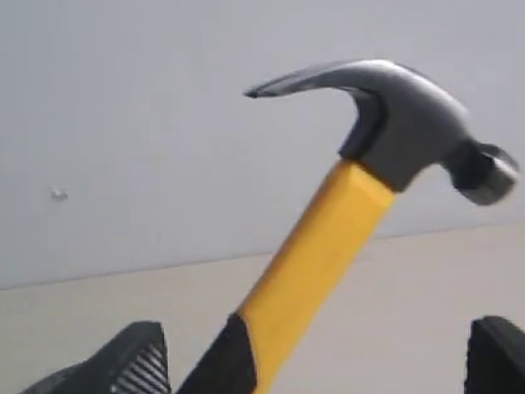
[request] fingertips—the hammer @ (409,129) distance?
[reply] 16.9 cm.
